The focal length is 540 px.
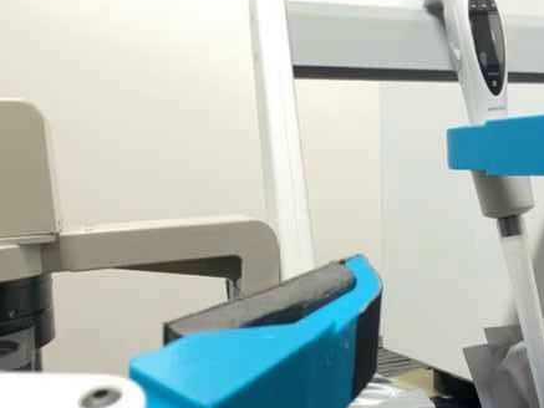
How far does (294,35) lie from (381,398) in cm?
24.0

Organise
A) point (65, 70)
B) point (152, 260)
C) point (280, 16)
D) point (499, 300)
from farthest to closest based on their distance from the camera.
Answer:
point (65, 70) → point (499, 300) → point (280, 16) → point (152, 260)

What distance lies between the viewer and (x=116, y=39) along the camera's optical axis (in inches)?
37.55

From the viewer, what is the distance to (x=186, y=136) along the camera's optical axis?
97.8 cm

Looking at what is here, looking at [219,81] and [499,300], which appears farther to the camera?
[219,81]

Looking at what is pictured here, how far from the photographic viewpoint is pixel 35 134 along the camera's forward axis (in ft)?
0.898

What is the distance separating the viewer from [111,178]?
95.2 cm

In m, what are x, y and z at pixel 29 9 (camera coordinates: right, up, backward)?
(-0.399, 0.323, -0.925)

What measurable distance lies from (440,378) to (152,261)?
19.03 inches

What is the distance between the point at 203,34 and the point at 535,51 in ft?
2.276

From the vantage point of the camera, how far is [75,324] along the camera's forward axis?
974 millimetres

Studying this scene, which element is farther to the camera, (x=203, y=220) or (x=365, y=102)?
(x=365, y=102)

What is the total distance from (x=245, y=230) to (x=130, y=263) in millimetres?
64

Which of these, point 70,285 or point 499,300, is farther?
point 70,285

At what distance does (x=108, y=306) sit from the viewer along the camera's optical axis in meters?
0.986

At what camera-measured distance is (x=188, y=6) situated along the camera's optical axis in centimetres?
97.9

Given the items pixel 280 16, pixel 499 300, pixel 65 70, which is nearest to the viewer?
pixel 280 16

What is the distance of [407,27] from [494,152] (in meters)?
0.123

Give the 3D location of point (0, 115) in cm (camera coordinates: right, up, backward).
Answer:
(-13.0, 4.3, -27.0)

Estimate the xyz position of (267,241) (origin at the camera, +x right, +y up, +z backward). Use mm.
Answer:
(-3, -22, -310)

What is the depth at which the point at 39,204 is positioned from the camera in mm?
273

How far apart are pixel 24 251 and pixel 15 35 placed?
30.66 inches

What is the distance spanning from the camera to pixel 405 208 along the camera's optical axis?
0.646 meters
